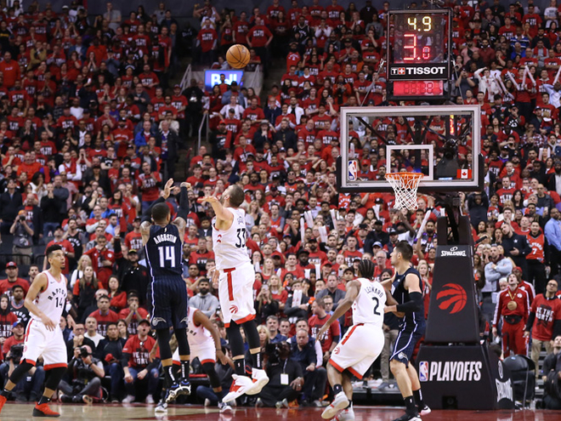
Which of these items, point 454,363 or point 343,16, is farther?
point 343,16

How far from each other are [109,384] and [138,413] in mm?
4244

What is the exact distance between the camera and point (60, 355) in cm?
1213

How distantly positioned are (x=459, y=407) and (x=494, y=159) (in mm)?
8109

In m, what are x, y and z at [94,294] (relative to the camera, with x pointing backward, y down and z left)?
(-18.66, 1.58, 3.49)

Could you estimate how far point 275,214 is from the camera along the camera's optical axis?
20172 mm

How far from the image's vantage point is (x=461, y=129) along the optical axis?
1450 centimetres

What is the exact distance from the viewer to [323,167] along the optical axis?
2148 cm

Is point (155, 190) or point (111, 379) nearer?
point (111, 379)

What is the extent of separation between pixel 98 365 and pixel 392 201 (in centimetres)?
692

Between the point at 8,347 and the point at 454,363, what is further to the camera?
the point at 8,347

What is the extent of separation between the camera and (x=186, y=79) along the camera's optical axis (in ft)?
88.9

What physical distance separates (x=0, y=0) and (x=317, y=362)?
18.4 m

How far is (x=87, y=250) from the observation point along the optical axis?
19.8m

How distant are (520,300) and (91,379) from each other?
731cm

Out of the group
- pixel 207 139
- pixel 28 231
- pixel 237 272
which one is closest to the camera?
pixel 237 272

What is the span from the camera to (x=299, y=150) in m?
22.1

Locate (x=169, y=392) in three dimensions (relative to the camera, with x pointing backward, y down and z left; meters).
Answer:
(-11.70, 2.14, 1.31)

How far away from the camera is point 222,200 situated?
11.8m

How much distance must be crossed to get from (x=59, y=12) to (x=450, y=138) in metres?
19.2

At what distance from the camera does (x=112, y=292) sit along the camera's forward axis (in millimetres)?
18495

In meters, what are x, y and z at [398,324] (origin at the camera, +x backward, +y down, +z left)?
(-16.62, 1.90, -1.96)

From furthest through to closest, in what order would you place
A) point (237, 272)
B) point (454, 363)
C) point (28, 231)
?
point (28, 231)
point (454, 363)
point (237, 272)
